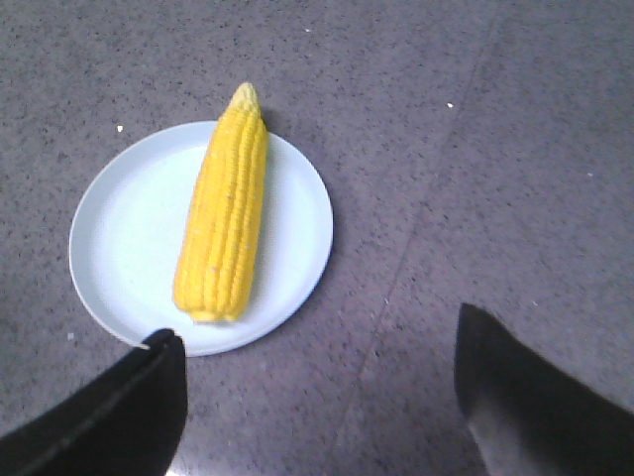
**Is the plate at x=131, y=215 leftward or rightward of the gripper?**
Left

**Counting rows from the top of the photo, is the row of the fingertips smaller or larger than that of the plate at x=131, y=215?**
Larger

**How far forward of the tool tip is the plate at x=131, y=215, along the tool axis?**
25.0 cm

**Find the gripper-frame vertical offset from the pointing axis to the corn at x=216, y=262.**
5.6 cm down

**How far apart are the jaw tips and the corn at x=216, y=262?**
19.6 cm

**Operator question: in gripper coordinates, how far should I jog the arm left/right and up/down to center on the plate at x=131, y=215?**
14.3 cm left and 5.1 cm down

